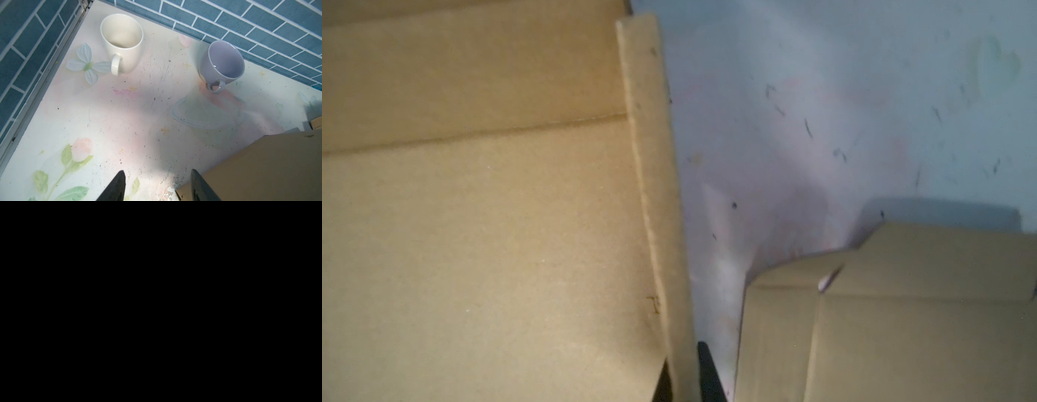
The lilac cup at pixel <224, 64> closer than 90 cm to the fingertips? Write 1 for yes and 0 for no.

1

